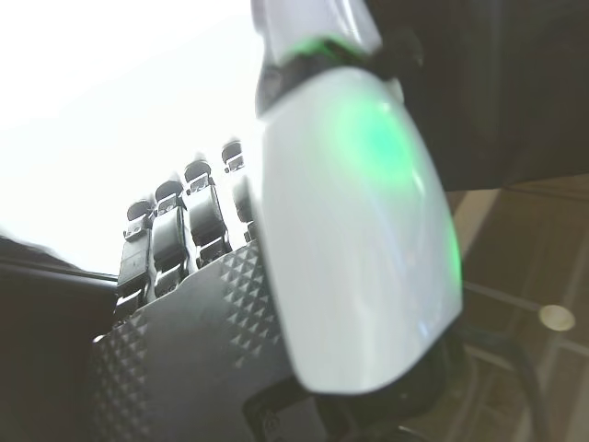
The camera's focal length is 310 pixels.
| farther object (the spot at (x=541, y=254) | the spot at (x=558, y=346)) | the spot at (x=541, y=254) |
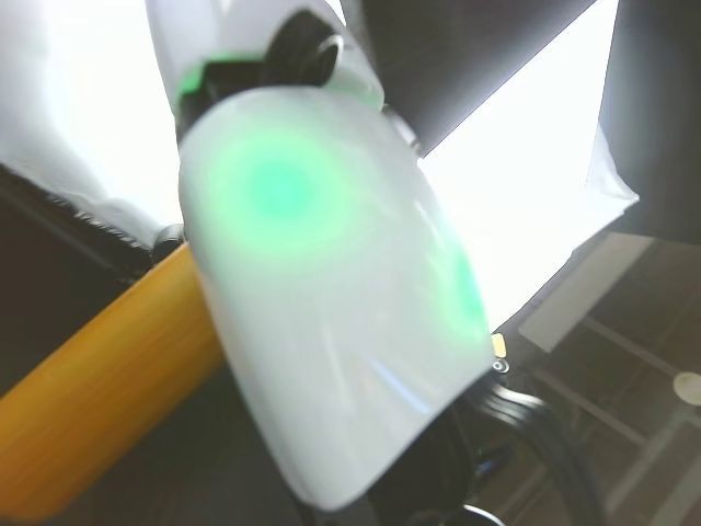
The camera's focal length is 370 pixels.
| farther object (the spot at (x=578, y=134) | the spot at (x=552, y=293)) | the spot at (x=552, y=293) |
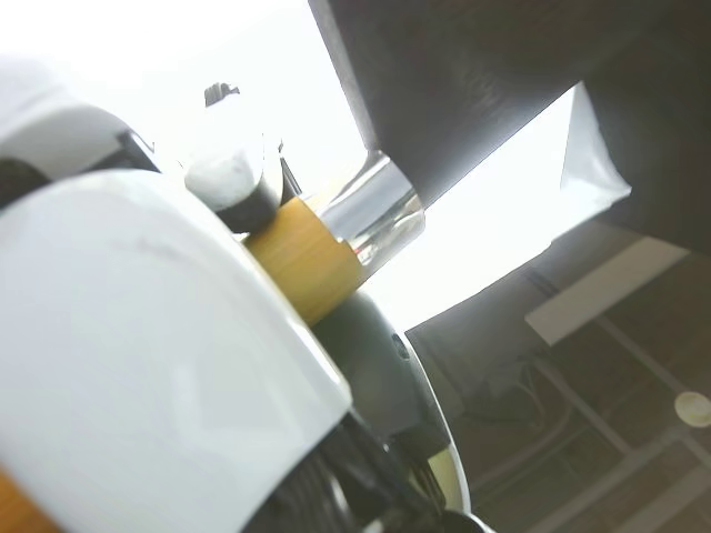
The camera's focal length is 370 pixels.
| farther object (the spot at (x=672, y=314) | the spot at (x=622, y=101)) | the spot at (x=672, y=314) |
